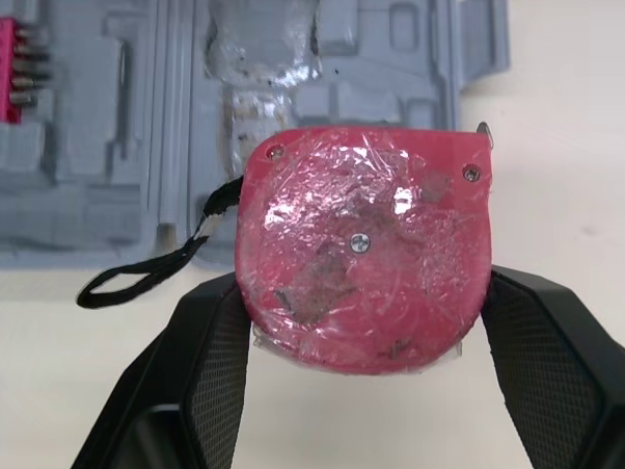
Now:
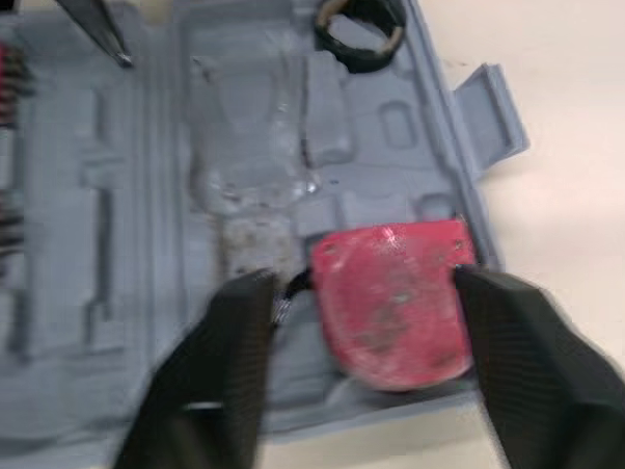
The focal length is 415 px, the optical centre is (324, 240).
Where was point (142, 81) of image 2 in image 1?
out of view
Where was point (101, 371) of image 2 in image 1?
[117, 200]
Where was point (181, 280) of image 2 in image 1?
[189, 136]
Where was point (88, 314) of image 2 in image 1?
[109, 152]
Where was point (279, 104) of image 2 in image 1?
out of view
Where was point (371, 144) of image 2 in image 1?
[375, 41]
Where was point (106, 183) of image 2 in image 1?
[128, 35]
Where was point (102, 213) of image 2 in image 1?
[123, 64]
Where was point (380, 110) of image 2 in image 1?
[391, 9]
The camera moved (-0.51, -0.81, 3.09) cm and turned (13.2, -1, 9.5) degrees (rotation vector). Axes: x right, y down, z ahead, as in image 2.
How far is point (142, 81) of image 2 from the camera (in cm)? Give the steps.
Same point in image 1: out of view, so can't triangulate
Depth by eye ≈ 19.3 cm
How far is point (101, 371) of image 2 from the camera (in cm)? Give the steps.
Same point in image 1: (117, 200)
Lens distortion: small
Without the rotation = (117, 200) rotated by (-13.2, 1, -9.5) degrees = (127, 330)
Disparity in y = 330 - 371 = -41 px
Pixels from centre = 330 - 240 = 90 px
Depth = (focal length * move down - pixels from centre * move ahead) / disparity = (415 * (-0.81) - 90 * 3.09) / (-41) = (-336.15 - 278.1) / (-41) = -614.25 / (-41) = 15.0 cm
